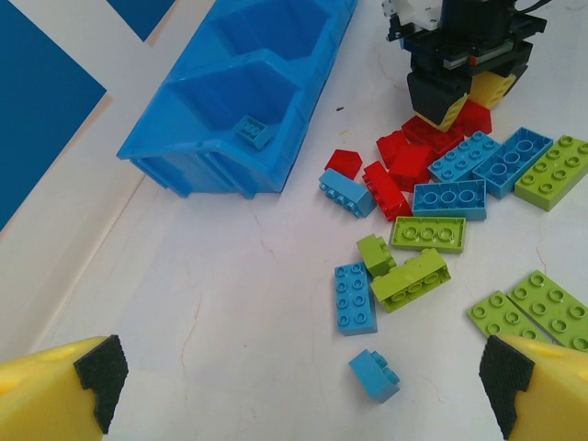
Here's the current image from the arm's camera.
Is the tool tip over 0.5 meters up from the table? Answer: Nope
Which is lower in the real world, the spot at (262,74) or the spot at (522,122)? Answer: The spot at (522,122)
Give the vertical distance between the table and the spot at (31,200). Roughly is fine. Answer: Around 0.12 meters
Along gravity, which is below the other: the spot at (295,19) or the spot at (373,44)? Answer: The spot at (373,44)
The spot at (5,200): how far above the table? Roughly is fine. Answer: Around 0.15 meters
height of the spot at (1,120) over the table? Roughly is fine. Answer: Around 0.21 meters
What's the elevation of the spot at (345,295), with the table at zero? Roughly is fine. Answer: Around 0.02 meters
